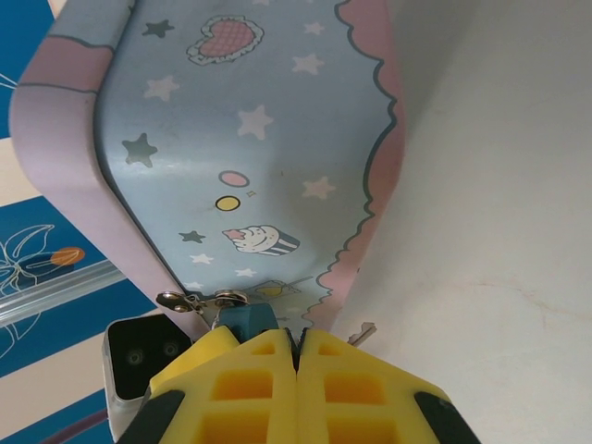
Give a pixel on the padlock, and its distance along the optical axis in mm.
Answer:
(248, 319), 117 mm

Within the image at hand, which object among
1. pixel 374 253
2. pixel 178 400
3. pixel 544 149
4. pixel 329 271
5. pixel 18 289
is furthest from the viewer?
pixel 18 289

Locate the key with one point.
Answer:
(363, 333)

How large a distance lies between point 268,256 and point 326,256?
1.6 cm

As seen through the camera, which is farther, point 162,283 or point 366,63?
point 162,283

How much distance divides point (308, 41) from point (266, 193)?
0.03 m

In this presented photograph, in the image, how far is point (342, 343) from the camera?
0.269 ft

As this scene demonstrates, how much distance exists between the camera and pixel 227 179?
7.3cm

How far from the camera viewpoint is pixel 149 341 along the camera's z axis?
18.8 centimetres

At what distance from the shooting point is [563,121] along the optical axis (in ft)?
0.39

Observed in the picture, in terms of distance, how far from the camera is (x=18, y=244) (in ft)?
2.07

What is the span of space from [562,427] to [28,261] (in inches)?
31.68

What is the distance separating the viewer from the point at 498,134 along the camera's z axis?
0.464 feet

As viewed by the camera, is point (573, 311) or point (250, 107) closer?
point (250, 107)

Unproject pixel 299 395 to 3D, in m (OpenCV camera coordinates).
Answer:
(0.001, 0.031, 0.063)

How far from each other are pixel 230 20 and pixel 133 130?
0.03 m

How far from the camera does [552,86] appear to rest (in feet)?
0.39

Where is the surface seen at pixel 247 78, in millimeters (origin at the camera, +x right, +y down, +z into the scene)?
(-9, -28, 71)

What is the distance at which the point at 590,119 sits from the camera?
0.373ft
